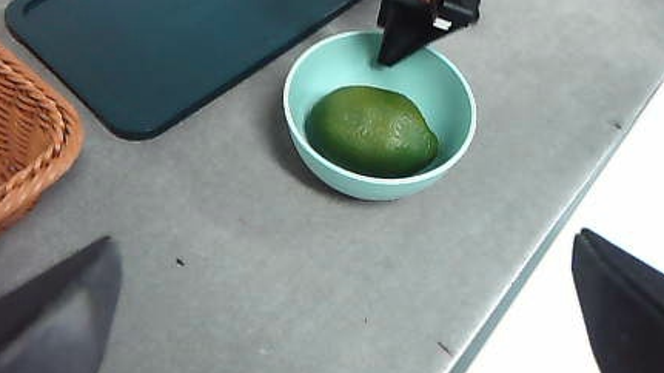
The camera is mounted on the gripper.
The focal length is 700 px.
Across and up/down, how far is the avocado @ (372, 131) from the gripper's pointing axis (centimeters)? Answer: right: 1.3 cm, down: 10.9 cm
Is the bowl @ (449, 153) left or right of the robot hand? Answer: right
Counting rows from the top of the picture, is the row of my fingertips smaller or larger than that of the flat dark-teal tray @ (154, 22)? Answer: larger
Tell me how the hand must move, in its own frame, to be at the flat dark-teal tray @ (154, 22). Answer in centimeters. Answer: left: 14.6 cm, down: 6.9 cm, forward: 40.2 cm
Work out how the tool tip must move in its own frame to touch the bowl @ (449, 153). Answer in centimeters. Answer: right: 6.2 cm, down: 12.4 cm, forward: 29.2 cm
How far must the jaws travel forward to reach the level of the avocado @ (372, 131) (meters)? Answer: 0.291 m
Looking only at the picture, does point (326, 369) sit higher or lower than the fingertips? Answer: lower
